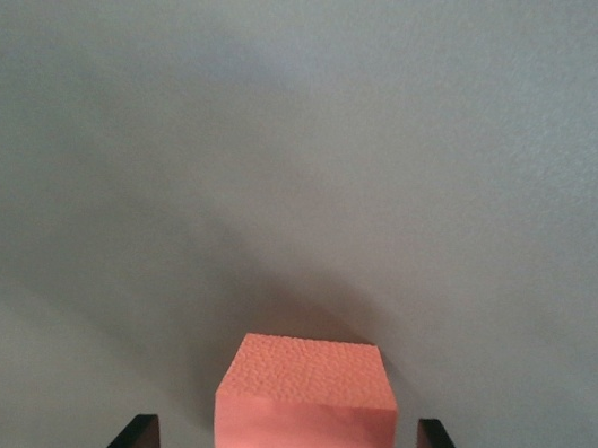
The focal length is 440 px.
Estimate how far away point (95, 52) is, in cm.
17.0
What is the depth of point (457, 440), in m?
0.204
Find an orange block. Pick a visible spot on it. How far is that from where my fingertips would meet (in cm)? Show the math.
Where the fingertips would meet: pixel (289, 441), depth ≈ 16.4 cm
Orange block: pixel (306, 406), depth ≈ 13.6 cm
Ahead = object depth - fingertip depth = 13.6 - 16.4 = -2.8 cm
Right of the fingertips ≈ 0.7 cm
Down from the fingertips ≈ -2.2 cm
Distance = sqrt(ahead^2 + right^2 + down^2) = sqrt((-2.8)^2 + 0.7^2 + (-2.2)^2) = 3.6 cm
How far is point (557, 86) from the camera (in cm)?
15.1
